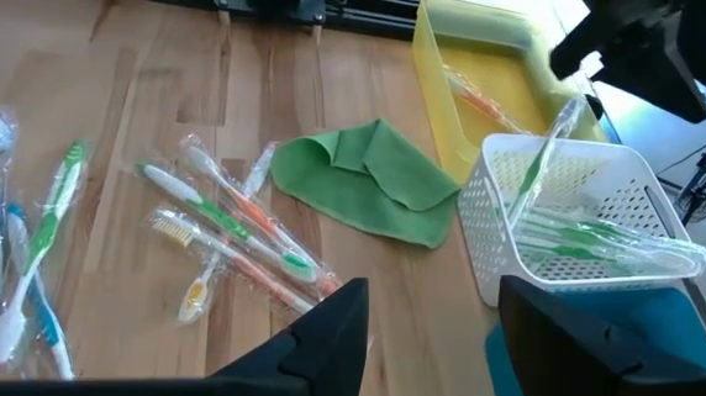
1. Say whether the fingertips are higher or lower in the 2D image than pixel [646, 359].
In the 2D image, the fingertips appear higher than pixel [646, 359].
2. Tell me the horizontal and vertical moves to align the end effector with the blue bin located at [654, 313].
The move is 22.6 centimeters to the right and 15.7 centimeters down.
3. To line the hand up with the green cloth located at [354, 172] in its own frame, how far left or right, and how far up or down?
Aligning the claw with the green cloth located at [354, 172] in the end effector's frame takes 5.9 centimeters to the left and 3.9 centimeters down.
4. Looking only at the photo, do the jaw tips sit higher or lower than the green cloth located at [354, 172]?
In the photo, the jaw tips appear lower than the green cloth located at [354, 172].
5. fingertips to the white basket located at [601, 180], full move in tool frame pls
The TCP reaches the white basket located at [601, 180] after a tool-frame translation of 21.0 centimeters to the right, 5.8 centimeters down and 33.7 centimeters forward.
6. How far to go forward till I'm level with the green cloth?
29.7 centimeters.
